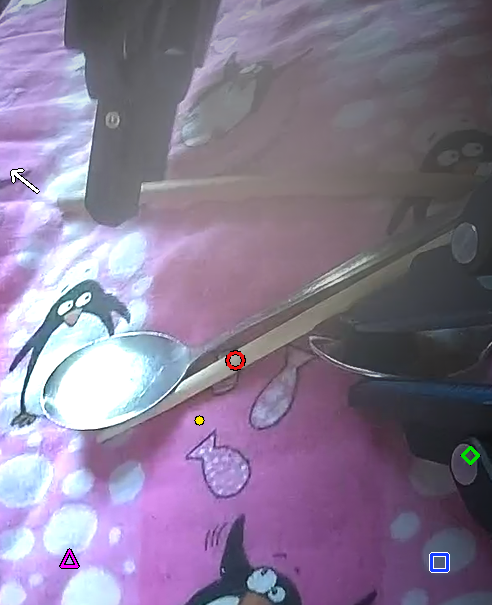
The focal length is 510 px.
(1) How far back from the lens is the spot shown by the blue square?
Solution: 97 mm.
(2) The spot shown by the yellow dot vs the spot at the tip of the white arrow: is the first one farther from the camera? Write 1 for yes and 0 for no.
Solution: 0
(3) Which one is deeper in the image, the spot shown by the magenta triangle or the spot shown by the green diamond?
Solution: The spot shown by the magenta triangle.
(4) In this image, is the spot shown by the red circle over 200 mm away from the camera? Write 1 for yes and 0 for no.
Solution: 0
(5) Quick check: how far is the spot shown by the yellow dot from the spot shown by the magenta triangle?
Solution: 64 mm.
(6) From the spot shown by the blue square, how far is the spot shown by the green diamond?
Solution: 40 mm.
